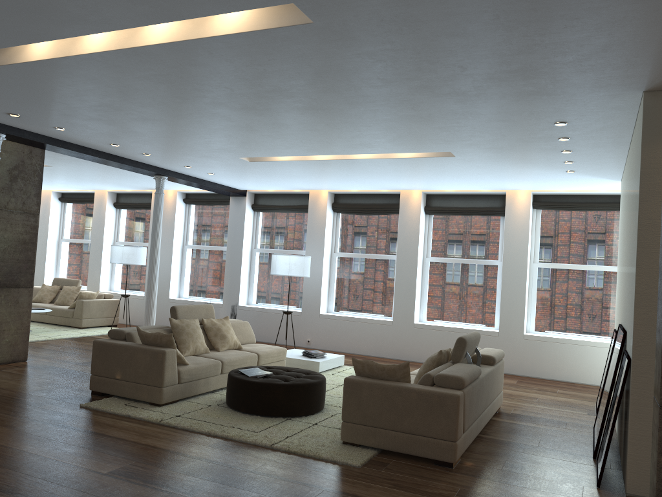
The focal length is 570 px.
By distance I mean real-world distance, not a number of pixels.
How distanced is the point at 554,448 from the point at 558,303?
4.57 m

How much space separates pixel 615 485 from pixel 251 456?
2.81 meters

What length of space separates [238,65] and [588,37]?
95.2 inches

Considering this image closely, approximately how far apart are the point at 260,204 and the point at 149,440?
24.7 ft

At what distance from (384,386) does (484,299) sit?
5594mm

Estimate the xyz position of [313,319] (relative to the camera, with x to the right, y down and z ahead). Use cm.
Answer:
(-33, 134, 1089)

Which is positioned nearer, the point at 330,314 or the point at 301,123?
the point at 301,123

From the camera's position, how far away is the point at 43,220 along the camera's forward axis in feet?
46.4

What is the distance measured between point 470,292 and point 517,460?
17.5ft

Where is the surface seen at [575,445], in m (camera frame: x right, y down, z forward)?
(2.31, 1.86, 5.43)

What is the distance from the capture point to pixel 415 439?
4.64 metres

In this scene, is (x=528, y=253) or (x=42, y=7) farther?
(x=528, y=253)

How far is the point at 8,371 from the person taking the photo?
23.1 ft

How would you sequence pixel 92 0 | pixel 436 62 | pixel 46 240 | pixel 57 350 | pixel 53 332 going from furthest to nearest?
pixel 46 240 → pixel 53 332 → pixel 57 350 → pixel 436 62 → pixel 92 0

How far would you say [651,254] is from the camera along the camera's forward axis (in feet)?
13.9

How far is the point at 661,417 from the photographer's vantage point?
2381 mm

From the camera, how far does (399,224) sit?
10292mm

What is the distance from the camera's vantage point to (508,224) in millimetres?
9508

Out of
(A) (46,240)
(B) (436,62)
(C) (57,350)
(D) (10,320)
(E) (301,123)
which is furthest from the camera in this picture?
(A) (46,240)

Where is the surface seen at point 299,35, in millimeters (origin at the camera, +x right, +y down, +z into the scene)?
(-202, -1374, 3699)

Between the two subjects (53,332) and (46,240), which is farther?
(46,240)

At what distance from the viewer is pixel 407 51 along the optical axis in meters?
3.85

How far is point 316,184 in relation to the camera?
10.1 meters
